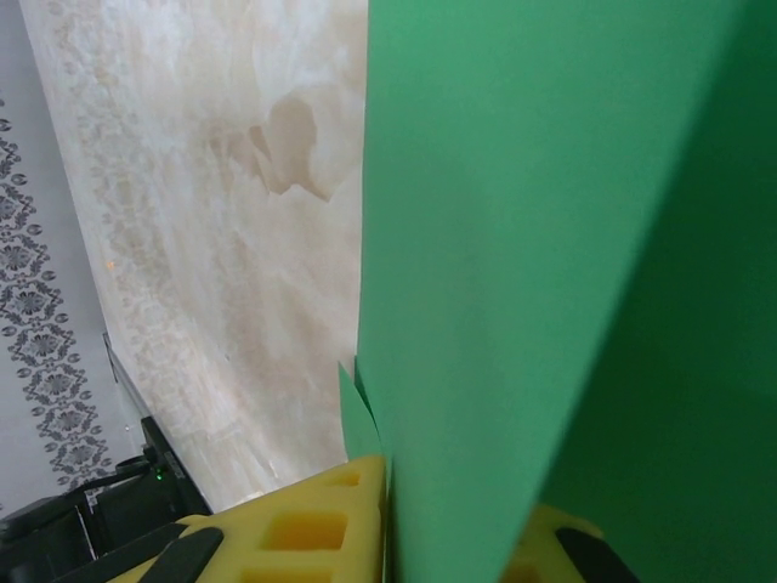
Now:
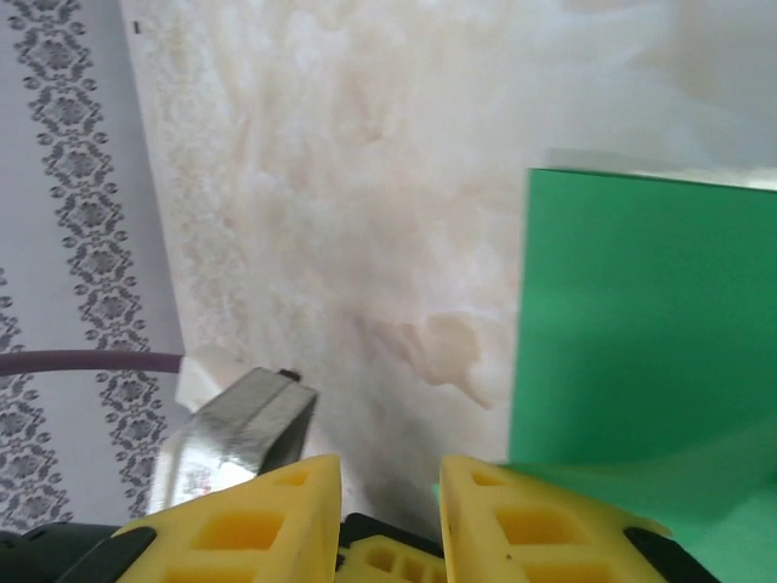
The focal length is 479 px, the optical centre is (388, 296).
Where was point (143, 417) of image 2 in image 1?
[48, 330]
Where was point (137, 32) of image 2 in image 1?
out of view
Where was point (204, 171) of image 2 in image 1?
[73, 19]
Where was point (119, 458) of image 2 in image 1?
[22, 374]
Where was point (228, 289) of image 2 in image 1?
[112, 163]
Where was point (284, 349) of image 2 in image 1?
[162, 213]
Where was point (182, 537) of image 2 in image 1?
on the gripper
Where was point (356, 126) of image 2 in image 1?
out of view
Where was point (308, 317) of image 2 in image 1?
[176, 162]
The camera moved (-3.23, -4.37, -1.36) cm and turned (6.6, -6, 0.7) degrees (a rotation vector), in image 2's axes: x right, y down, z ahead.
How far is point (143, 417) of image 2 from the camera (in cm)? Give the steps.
In image 1: (48, 330)
Lens distortion: small
With the camera's turn undone = (48, 330) rotated by (-6.6, 6, -0.7) degrees = (115, 386)
Parallax in y = 386 - 417 = -31 px
Pixels from centre = 386 - 296 = 90 px
Depth = (focal length · move down - pixels from centre · move ahead) / parallax = (479 · (-4.37) - 90 · (-1.36)) / (-31) = (-2093.23 - (-122.4)) / (-31) = -1970.83 / (-31) = 63.6 cm
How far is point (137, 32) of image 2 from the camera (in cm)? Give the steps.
In image 1: out of view, so can't triangulate
Depth ≈ 44.4 cm
